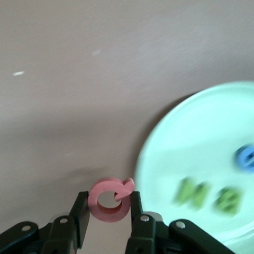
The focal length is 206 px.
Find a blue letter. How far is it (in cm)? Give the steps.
Location: (251, 158)
Opposite edges: (249, 145), (249, 171)
Apparent size = 171 − 145 = 26 px
Physical size ≈ 3.0 cm
Depth = focal length × physical size / apparent size = 206 × 3.0 / 26 = 23.8 cm
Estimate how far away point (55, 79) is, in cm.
21.0
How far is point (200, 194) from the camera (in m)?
0.230
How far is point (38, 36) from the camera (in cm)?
20.3
